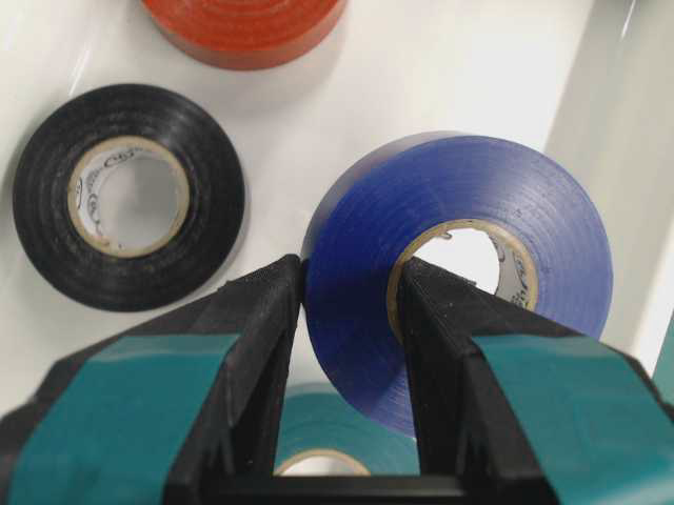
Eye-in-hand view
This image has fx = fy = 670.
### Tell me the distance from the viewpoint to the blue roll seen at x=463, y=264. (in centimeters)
Roughly 21.9 centimeters

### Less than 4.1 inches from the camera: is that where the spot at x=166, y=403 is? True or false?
True

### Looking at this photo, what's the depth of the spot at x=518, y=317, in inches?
Roughly 3.9 inches

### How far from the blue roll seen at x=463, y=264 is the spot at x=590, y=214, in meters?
Roughly 0.086 meters

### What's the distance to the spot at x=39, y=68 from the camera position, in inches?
Roughly 8.6 inches

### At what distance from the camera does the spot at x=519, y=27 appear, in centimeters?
Roughly 22.9 centimeters

